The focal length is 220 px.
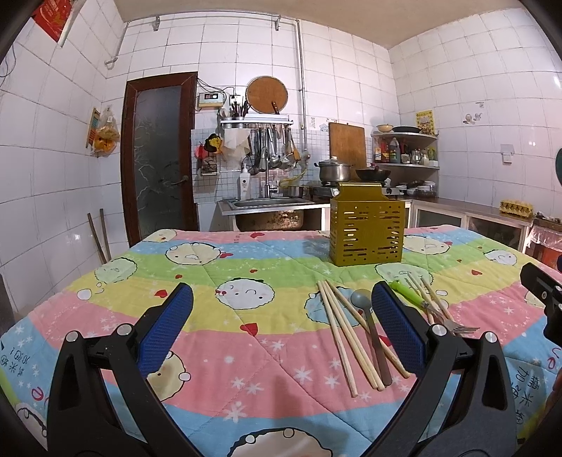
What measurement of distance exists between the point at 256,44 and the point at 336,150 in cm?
131.7

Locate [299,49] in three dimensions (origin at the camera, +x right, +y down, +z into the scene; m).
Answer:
(0.180, -1.709, 1.626)

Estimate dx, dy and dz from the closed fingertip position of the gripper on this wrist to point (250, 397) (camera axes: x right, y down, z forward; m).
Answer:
(-0.026, 0.118, 0.013)

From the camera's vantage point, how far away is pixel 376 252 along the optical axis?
1.367 feet

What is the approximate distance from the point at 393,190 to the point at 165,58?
231.7 cm

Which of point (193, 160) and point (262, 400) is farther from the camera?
point (193, 160)

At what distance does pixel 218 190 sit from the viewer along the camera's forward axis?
1.691 metres

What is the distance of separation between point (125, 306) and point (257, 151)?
62.59 inches

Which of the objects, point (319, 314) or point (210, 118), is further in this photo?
point (210, 118)

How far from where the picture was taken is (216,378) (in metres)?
0.164

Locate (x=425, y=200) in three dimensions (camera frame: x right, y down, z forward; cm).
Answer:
(121.3, -19.2, 152.8)

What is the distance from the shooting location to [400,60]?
1842 millimetres

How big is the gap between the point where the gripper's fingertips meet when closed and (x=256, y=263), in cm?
31.9

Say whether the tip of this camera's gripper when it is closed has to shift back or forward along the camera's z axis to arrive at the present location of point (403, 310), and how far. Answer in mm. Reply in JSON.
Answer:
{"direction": "back", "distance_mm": 52}

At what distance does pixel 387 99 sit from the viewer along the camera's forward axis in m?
2.071

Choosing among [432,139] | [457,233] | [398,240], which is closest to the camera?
[398,240]

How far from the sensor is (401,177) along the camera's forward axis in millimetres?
2195

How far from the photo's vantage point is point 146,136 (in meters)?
1.430

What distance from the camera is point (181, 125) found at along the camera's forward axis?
1.499 metres

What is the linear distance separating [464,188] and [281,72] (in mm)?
2057

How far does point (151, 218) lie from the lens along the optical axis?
1580 millimetres

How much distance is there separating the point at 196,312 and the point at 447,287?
40.6cm

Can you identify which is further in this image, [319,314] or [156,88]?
[156,88]

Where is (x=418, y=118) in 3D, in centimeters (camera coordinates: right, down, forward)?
(157.3, -119.9, 190.1)

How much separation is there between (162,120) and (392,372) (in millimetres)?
1960

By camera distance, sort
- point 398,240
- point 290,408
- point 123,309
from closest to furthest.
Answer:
point 290,408, point 123,309, point 398,240

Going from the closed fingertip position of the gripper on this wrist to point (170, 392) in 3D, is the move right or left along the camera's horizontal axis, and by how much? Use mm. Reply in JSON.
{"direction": "left", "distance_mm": 102}
